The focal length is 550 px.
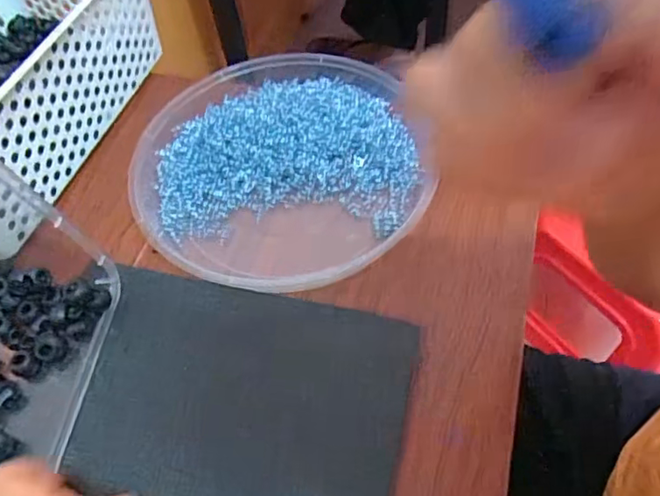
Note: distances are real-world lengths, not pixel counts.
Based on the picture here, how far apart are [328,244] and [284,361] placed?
0.10 metres

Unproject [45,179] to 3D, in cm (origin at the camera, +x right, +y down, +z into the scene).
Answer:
(-22.7, -5.5, 43.7)

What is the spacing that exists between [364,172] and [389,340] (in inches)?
5.65

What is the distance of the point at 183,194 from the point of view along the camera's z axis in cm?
44.0

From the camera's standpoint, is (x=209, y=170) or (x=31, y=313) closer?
(x=31, y=313)

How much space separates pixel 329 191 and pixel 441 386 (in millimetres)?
176

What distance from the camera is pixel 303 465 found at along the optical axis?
1.079ft

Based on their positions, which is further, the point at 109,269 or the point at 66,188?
the point at 66,188

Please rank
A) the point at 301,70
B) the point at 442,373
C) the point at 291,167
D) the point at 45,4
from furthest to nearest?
the point at 45,4 > the point at 301,70 > the point at 291,167 > the point at 442,373

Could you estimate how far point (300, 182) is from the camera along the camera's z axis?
43.8 cm

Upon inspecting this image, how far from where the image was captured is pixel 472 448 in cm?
33.0

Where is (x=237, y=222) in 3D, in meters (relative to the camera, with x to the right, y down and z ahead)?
(-0.073, -0.020, 0.431)

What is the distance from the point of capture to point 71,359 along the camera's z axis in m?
0.37

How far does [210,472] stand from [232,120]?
27.2cm

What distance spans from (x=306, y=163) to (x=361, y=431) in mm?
210

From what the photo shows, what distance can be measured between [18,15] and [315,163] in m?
0.39

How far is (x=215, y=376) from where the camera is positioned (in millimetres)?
355

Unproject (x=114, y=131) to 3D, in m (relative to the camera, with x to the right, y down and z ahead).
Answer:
(-0.203, -0.110, 0.514)

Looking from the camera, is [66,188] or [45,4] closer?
[66,188]

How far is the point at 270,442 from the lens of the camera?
0.34 m

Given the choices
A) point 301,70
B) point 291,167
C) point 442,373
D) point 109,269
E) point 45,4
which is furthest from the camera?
point 45,4

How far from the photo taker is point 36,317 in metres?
0.37

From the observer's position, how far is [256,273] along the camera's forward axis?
15.84 inches
